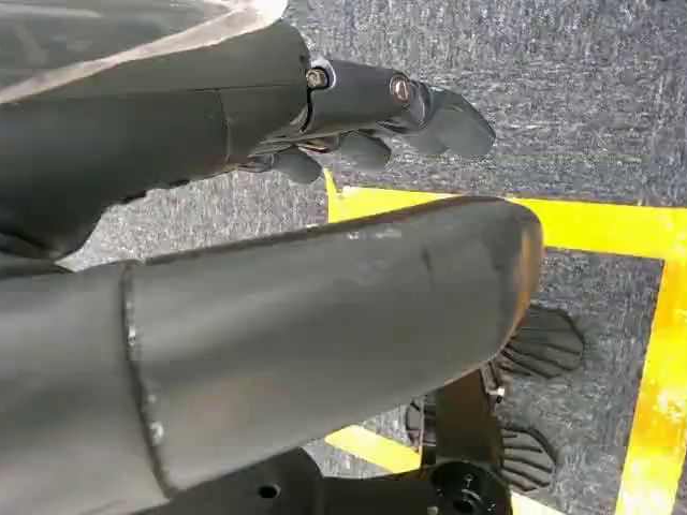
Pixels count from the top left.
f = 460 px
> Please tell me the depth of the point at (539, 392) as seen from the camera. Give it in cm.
62 cm.
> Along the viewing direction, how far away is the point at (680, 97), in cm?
Roughly 47 cm from the viewpoint.
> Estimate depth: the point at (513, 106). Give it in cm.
It's about 57 cm away.
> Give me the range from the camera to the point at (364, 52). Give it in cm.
69 cm.
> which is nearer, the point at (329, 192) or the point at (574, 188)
The point at (574, 188), I think.
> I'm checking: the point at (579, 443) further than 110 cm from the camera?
nope
